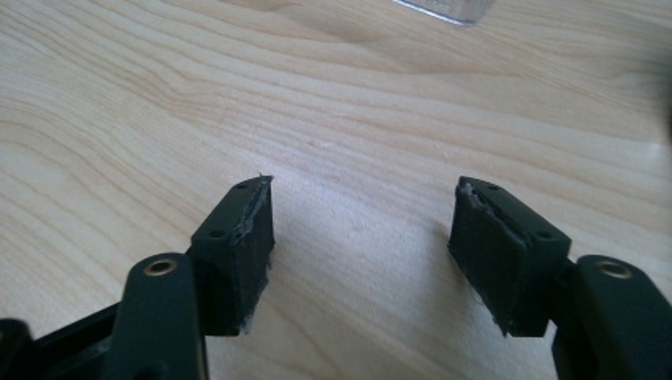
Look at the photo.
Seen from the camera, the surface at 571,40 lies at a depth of 155 mm.
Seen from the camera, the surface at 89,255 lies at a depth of 108 mm.
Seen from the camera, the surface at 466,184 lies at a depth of 89 mm.
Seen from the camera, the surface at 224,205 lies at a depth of 79 mm.
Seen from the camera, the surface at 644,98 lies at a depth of 137 mm.
